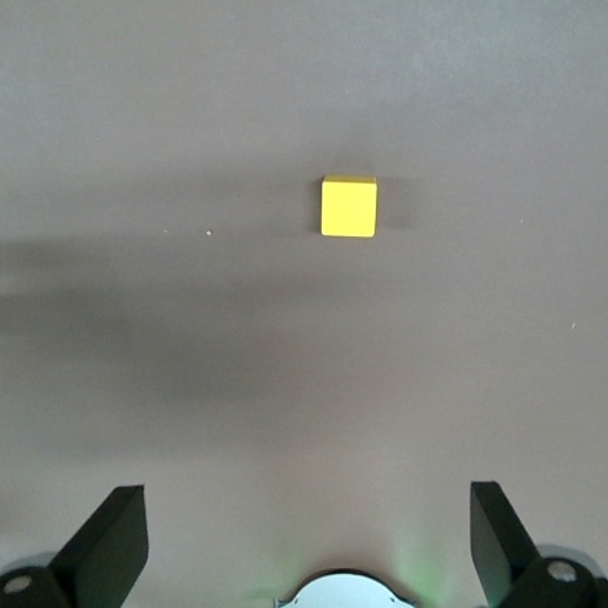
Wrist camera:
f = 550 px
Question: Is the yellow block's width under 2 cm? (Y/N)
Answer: N

